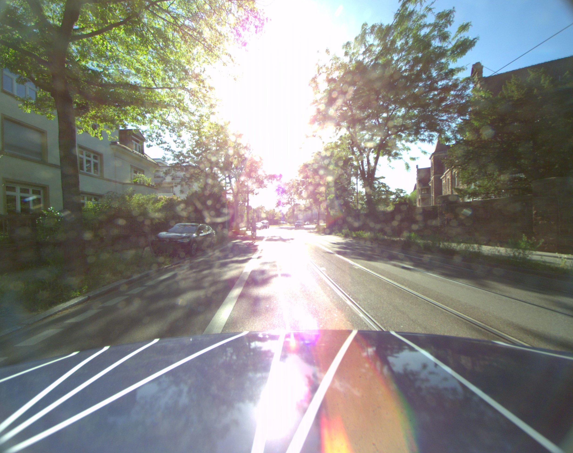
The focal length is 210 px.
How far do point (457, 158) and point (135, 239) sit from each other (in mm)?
20897

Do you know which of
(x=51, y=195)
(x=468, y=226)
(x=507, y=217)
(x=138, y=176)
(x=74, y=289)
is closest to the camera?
(x=74, y=289)

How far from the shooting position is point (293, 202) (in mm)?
72905

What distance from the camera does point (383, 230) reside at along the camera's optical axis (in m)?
20.3

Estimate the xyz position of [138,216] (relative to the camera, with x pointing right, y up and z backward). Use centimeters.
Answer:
(-992, 65, -1400)

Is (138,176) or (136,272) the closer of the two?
(136,272)

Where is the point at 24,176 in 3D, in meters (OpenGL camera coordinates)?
(-14.00, 2.64, -11.08)

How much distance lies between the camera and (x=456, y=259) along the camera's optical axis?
325 inches

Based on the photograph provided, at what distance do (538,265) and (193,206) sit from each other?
28.0 m

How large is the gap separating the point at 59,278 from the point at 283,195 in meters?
66.7

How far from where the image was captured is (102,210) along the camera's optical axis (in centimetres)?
1060

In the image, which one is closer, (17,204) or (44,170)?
(44,170)

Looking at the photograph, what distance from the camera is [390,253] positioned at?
11004mm

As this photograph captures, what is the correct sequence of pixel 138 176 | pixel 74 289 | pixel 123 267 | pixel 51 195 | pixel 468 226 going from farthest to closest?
1. pixel 138 176
2. pixel 51 195
3. pixel 468 226
4. pixel 123 267
5. pixel 74 289

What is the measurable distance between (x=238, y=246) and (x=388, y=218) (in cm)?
1362

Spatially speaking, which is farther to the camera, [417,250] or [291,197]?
[291,197]

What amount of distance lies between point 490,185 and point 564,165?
5129mm

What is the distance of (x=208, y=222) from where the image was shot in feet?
89.6

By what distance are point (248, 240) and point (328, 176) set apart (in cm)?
1376

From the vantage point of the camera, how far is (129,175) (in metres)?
19.2

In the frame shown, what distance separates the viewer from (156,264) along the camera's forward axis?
7.75 meters

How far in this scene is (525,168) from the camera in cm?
1378

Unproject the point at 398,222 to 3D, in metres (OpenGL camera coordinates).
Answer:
(9.30, 0.38, -17.75)
